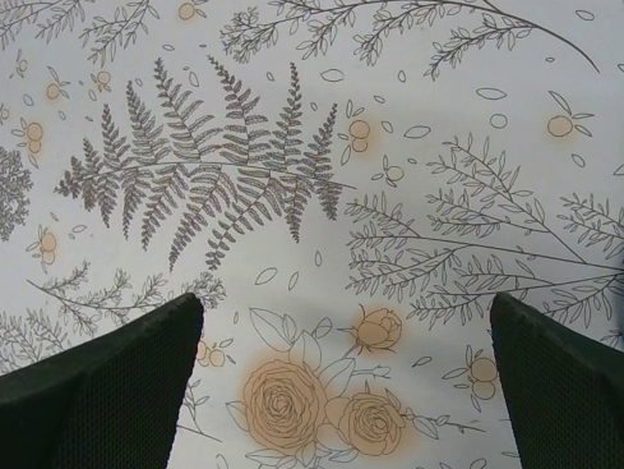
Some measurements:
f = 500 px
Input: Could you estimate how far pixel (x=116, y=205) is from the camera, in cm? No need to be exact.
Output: 26 centimetres
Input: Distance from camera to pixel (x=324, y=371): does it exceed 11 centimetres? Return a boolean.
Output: true
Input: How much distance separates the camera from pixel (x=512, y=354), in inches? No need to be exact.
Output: 5 inches
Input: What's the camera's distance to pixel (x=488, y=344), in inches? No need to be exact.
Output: 7 inches
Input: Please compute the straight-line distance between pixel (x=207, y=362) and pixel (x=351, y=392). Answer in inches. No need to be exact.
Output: 3 inches
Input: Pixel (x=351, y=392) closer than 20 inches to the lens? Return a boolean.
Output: true
